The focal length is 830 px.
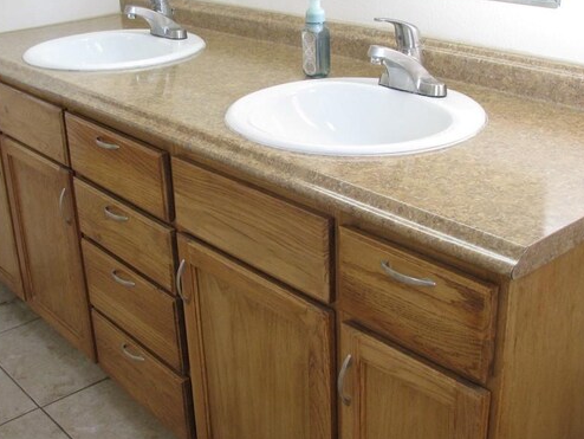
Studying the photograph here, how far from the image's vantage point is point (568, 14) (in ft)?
4.66

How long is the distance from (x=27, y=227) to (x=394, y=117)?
109cm

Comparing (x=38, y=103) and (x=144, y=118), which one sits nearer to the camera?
(x=144, y=118)

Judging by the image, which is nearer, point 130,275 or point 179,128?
point 179,128

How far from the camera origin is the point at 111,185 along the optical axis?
1.68 metres

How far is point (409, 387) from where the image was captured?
3.78ft

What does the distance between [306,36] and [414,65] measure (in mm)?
264

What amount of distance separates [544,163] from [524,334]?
272mm

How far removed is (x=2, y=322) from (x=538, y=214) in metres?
1.83

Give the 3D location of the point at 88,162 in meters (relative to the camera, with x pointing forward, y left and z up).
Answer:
(1.74, 0.43, 0.12)

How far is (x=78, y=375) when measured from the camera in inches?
85.3

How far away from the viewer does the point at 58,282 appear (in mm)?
2073

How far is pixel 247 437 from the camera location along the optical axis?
155cm

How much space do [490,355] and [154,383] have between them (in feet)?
3.10

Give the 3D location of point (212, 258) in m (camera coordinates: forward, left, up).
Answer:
(1.44, 0.14, -0.07)

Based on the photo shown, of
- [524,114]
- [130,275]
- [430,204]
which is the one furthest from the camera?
[130,275]

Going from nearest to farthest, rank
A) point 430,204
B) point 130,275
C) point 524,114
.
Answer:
point 430,204, point 524,114, point 130,275

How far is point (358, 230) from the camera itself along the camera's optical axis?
1151mm

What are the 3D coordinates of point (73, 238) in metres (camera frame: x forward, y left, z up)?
(1.91, 0.50, -0.04)

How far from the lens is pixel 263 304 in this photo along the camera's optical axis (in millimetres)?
1370

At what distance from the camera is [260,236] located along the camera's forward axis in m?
1.32

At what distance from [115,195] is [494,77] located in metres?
0.78
